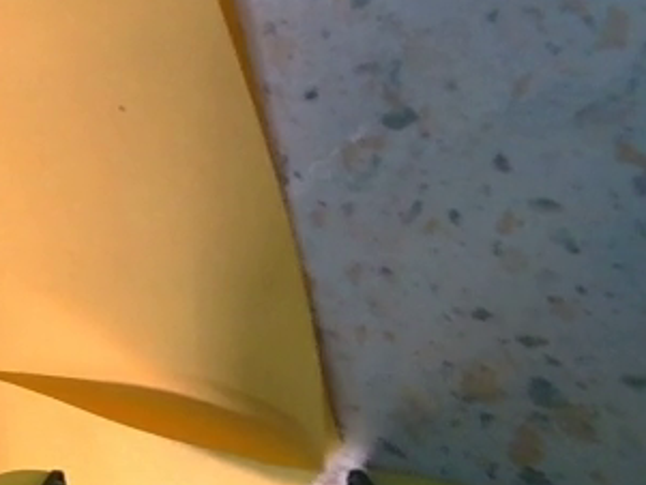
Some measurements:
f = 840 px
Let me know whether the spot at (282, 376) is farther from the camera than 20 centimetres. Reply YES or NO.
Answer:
NO.
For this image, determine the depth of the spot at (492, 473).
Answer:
Roughly 8.6 centimetres.
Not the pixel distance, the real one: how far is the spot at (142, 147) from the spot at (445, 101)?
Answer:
Close to 3.7 centimetres.
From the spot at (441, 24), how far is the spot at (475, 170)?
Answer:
Estimated: 1.3 centimetres.
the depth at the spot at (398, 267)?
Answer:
Approximately 8.3 centimetres.
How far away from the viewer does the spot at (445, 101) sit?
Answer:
Its depth is about 7.4 centimetres.
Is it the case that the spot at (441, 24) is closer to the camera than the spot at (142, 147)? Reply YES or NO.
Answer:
YES.
